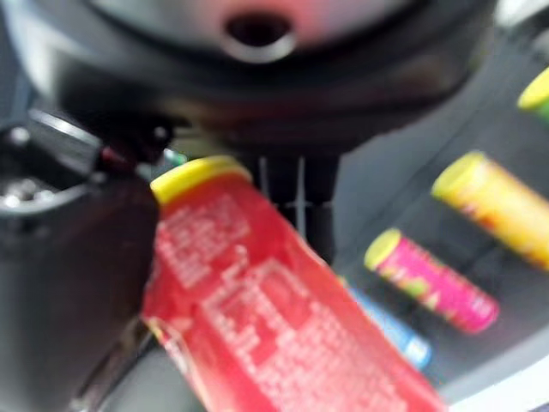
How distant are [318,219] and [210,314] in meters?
0.07

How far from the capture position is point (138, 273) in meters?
0.07

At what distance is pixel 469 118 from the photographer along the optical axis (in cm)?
45.4

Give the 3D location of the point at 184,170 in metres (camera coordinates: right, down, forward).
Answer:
(-0.031, -0.015, 0.089)

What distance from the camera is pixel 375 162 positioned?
1.693 ft

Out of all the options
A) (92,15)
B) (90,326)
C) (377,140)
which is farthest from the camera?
(377,140)

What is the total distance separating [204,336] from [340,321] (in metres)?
0.04

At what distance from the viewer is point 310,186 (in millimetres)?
118

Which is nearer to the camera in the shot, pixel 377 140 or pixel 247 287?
pixel 247 287

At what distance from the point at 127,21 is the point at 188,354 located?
0.267ft

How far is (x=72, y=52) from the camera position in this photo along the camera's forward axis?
0.04 metres

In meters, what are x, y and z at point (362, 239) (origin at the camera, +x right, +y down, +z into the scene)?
(0.191, 0.053, 0.557)

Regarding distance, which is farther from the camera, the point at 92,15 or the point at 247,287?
the point at 247,287

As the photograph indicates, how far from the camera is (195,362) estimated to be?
0.08m

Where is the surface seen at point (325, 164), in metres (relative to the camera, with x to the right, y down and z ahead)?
(0.022, -0.021, 0.107)

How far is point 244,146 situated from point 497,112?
1.826 feet

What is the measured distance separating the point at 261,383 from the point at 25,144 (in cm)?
8.2

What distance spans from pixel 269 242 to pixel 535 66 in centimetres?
59.6

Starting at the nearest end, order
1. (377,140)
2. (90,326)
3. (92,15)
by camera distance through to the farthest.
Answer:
(92,15) < (90,326) < (377,140)

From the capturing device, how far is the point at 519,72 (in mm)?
420

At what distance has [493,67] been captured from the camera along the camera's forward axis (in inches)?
16.88

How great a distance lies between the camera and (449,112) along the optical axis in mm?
461

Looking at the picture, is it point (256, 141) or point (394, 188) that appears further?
point (394, 188)
